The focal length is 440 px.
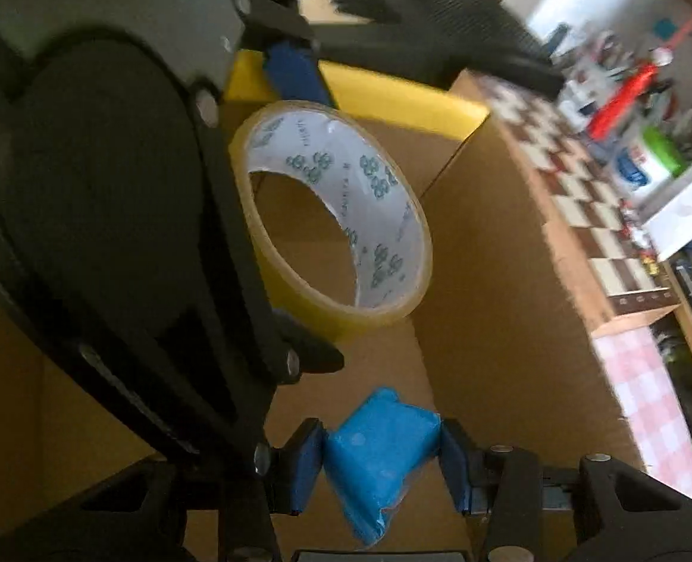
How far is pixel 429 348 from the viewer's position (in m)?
0.230

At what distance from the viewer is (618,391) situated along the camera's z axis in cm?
29.9

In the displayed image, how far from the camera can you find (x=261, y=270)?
0.396 ft

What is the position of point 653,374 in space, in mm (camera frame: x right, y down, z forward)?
(281, 80, 329)

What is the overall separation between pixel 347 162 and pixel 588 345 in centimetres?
11.6

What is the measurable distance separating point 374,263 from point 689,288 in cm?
37.7

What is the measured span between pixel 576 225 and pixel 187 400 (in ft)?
1.063

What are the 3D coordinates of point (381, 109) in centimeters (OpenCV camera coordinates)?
(1.5, -7.7, 18.8)

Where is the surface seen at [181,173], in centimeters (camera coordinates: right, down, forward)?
(-2.9, -1.9, 7.3)

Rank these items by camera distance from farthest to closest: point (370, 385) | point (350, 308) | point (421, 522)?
point (370, 385)
point (421, 522)
point (350, 308)

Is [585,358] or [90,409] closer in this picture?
[585,358]

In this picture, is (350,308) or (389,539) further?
(389,539)

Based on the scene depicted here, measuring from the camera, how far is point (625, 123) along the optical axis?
0.478 meters

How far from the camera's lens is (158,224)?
0.222ft

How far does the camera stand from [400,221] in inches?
6.63

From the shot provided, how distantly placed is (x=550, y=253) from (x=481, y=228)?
0.040m

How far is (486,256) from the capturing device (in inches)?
7.47

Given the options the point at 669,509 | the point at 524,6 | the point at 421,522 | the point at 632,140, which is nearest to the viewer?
the point at 669,509

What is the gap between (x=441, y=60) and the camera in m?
0.436

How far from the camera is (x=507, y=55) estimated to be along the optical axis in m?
0.463

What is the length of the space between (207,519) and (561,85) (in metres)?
0.597

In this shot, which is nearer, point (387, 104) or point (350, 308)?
point (350, 308)

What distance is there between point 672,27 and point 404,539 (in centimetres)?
85.5
